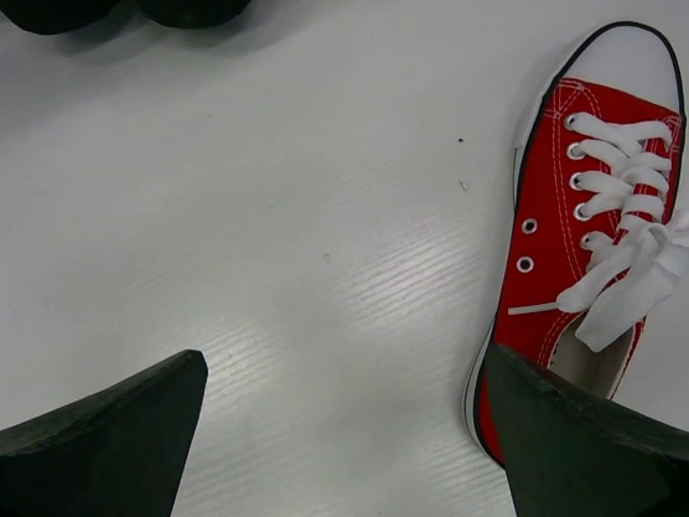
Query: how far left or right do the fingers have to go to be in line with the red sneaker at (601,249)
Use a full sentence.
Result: The horizontal offset in the image from the tool tip to the red sneaker at (601,249) is 4.5 in right.
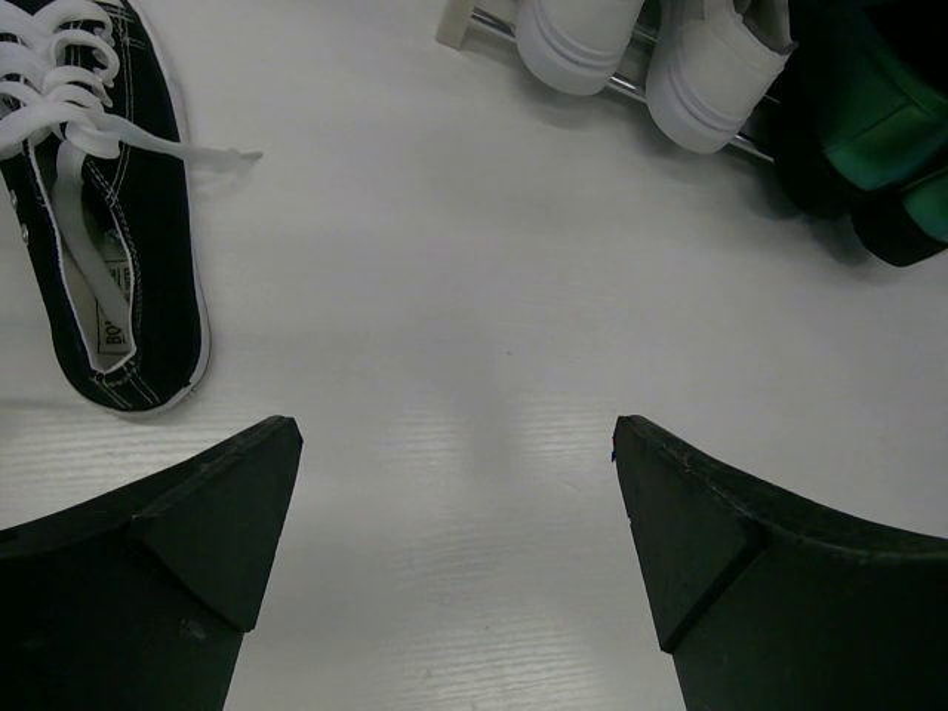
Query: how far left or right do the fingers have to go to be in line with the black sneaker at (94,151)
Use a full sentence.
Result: The horizontal offset in the image from the tool tip to the black sneaker at (94,151) is 5.6 in left.
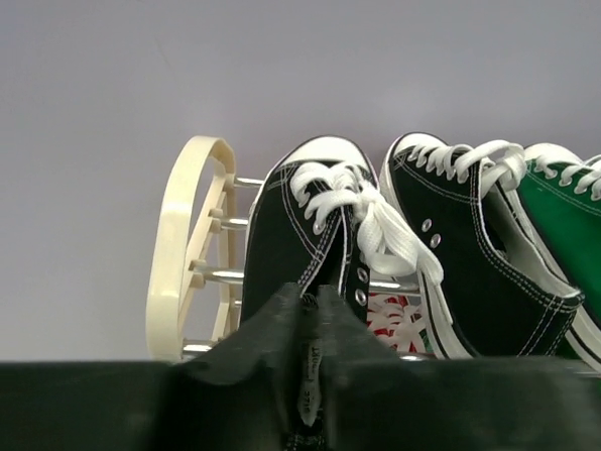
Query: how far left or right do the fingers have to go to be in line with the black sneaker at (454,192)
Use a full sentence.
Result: The horizontal offset in the image from the tool tip to the black sneaker at (454,192) is 3.3 in right.
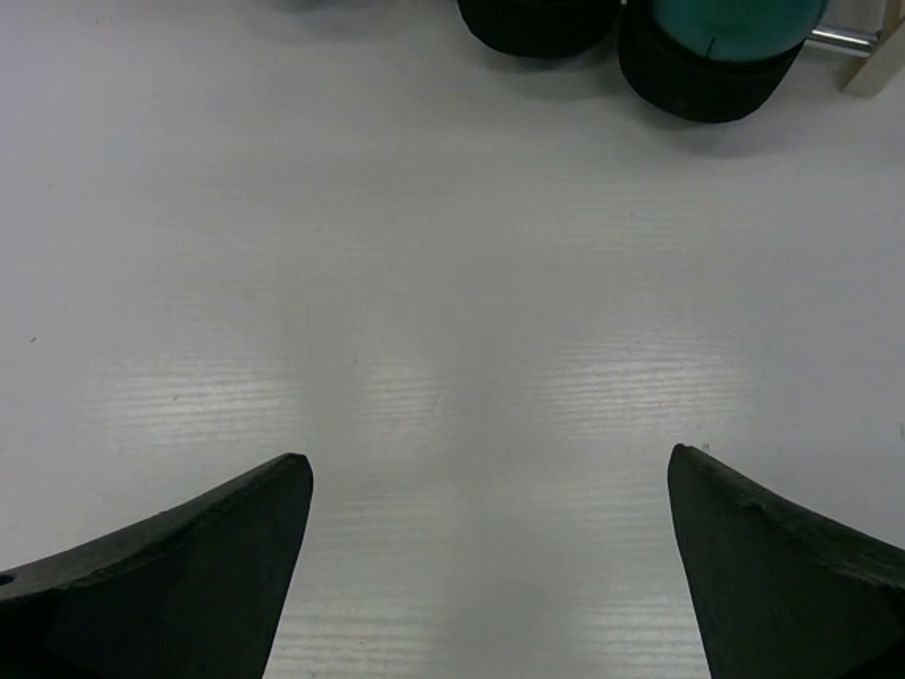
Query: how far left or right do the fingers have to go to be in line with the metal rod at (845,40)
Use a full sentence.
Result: The horizontal offset in the image from the tool tip to the metal rod at (845,40) is 6.1 in right.
